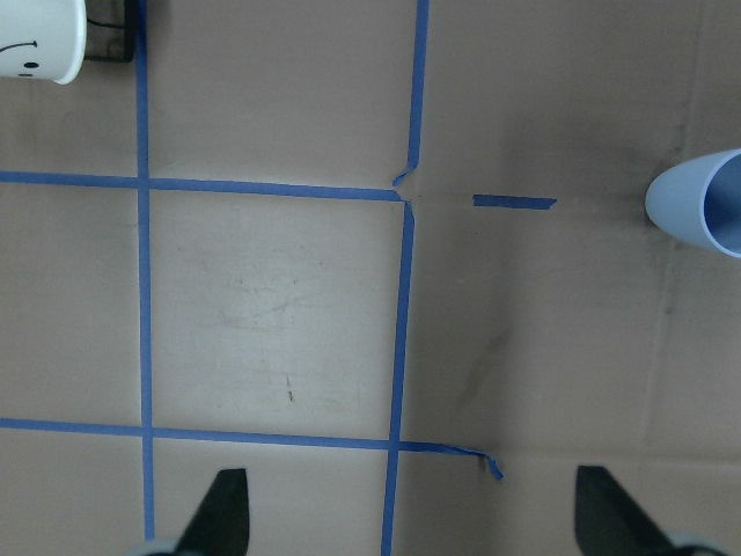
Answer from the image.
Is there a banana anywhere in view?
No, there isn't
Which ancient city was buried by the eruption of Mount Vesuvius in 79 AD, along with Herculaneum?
Pompeii
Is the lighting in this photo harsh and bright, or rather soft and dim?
Rather soft and dim
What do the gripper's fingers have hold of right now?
The gripper isn't holding anything, and its fingers are apart.
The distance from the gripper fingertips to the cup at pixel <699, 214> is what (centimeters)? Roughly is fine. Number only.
32
